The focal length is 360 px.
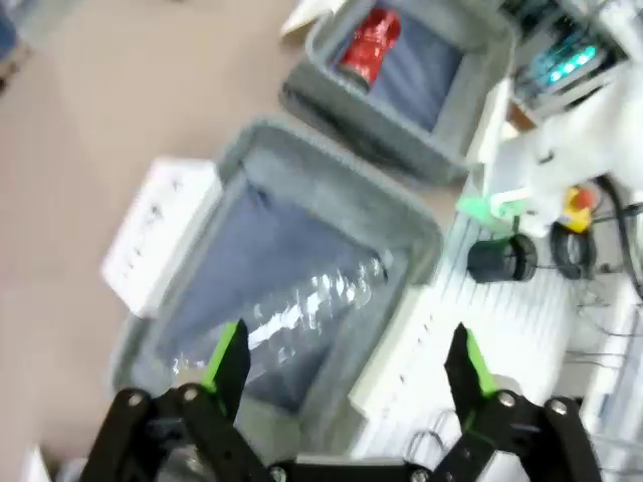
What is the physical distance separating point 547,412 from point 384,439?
0.513m

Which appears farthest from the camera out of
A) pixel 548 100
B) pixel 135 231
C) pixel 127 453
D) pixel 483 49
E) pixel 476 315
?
pixel 548 100

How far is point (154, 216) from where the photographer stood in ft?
0.939

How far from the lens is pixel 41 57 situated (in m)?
0.325

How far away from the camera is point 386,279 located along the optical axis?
1.303ft

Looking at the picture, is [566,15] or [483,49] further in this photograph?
[566,15]

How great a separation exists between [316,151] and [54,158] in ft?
0.976

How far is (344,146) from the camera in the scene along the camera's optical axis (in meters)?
0.420

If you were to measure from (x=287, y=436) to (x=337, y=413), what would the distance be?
0.057 meters

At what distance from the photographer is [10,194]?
0.304m

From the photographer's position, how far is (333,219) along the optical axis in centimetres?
39.4

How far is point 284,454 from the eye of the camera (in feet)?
1.048

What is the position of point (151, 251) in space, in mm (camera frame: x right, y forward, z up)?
(-133, 264, -4)

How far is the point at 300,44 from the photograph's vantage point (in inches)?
16.44

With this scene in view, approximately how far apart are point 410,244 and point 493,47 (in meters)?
0.339

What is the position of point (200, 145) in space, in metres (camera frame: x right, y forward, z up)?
(-0.132, 0.372, 0.111)

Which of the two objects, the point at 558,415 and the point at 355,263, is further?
the point at 355,263
